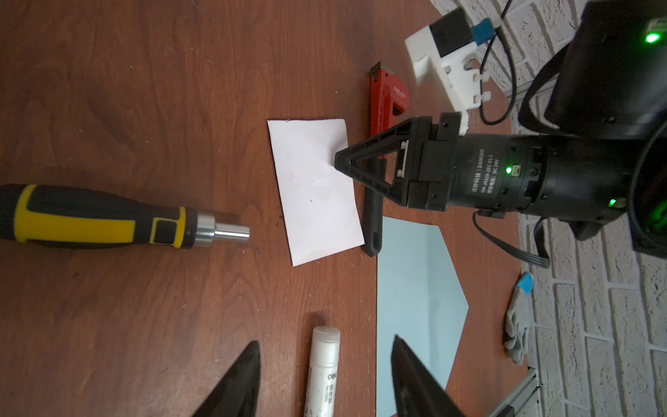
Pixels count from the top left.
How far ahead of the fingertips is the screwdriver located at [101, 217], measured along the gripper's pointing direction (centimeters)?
About 4.8cm.
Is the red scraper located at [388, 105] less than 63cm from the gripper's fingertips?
Yes.
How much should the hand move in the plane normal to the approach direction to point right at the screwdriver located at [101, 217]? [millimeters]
114mm left / 34mm up.
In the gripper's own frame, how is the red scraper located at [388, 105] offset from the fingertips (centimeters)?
8.0cm right / 7.4cm up / 25.9cm forward.
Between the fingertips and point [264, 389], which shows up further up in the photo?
The fingertips.
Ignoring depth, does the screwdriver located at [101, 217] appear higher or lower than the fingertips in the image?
Higher.
